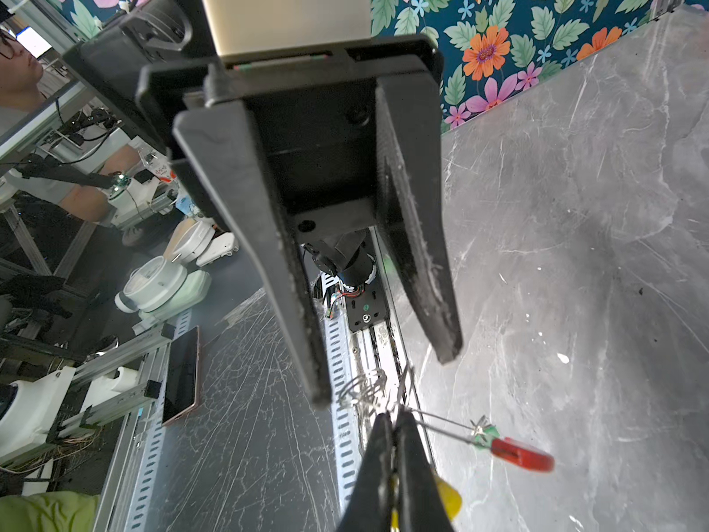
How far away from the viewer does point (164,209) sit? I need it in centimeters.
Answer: Approximately 114.5 cm.
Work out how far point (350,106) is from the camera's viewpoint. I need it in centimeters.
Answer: Approximately 10.2 cm.
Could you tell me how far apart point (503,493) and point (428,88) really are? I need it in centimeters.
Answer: Approximately 37.9 cm.
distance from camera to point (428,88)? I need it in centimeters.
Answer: Approximately 9.8 cm.
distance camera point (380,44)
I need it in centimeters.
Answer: Approximately 10.7 cm.
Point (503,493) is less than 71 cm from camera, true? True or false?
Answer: True.
